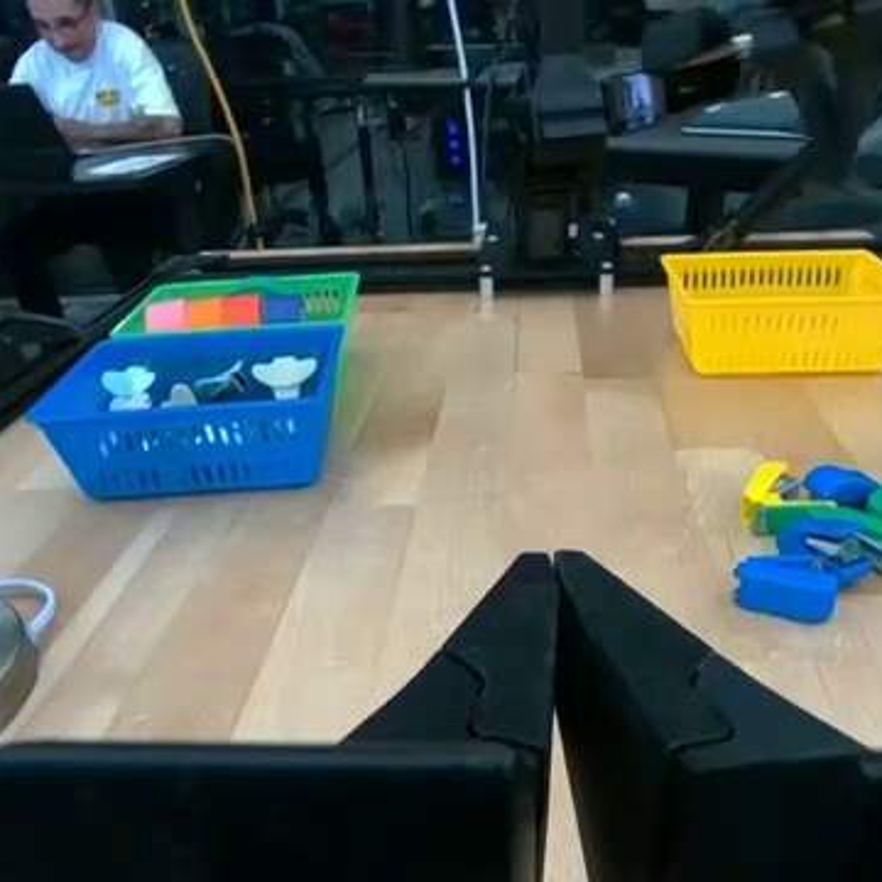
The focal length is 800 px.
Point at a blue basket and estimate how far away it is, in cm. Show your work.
Pixel: (238, 444)
Opposite edges: (38, 424), (331, 402)
Apparent size = sqrt((331 - 38)**2 + (424 - 402)**2) = 294 px
Real size ~ 14.6 cm
Distance from the camera = focal length * real size / apparent size = 800 * 14.6 / 294 = 39.7 cm
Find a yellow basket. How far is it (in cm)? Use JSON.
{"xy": [777, 309], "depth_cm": 49.3}
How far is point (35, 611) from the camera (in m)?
0.344
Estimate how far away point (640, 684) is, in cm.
6.8
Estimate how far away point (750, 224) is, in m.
0.669
